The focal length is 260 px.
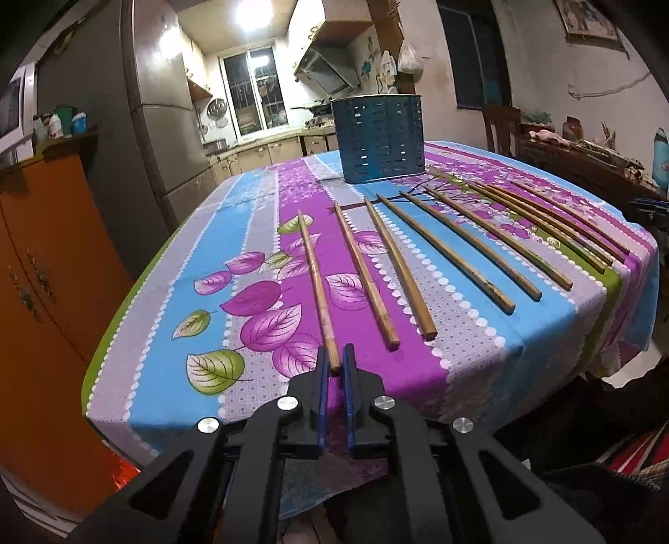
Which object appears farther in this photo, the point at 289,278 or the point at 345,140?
the point at 345,140

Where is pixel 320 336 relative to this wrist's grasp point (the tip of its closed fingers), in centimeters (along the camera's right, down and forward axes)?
(-0.8, -0.5, 1.9)

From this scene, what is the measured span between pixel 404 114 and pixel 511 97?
2.36 metres

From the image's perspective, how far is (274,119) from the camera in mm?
2994

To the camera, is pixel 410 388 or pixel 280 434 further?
pixel 410 388

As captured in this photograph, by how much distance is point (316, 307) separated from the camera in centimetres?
17.0

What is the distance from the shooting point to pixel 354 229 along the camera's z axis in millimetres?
253

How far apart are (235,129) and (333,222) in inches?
139.24

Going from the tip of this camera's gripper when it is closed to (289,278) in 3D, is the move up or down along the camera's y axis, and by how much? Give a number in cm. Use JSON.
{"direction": "up", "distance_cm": 4.0}

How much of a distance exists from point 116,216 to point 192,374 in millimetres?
958

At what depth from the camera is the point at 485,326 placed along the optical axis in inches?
5.15

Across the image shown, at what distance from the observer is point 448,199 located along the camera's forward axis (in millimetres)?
273

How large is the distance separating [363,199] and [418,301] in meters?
0.21

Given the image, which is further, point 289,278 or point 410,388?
point 289,278

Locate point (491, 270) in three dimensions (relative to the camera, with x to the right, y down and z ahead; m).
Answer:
(0.119, -0.011, 0.169)

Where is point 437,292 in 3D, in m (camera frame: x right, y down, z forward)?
(0.069, 0.005, 0.162)

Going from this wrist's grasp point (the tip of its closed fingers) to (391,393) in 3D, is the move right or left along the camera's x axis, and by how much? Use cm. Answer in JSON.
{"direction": "right", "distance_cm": 2.8}

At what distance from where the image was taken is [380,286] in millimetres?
177

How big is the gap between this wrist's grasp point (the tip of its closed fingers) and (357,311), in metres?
0.04

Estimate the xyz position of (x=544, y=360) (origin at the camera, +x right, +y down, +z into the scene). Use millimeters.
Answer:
(144, 52, 126)

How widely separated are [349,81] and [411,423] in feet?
8.53

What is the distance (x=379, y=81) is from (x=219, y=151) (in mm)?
1951

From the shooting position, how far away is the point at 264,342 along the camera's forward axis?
0.500ft

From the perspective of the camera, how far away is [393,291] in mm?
170

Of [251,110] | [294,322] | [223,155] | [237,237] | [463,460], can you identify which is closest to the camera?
[463,460]

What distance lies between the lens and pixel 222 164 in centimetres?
174.7

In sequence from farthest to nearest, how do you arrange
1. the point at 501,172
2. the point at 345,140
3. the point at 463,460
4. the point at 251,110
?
the point at 251,110
the point at 501,172
the point at 345,140
the point at 463,460
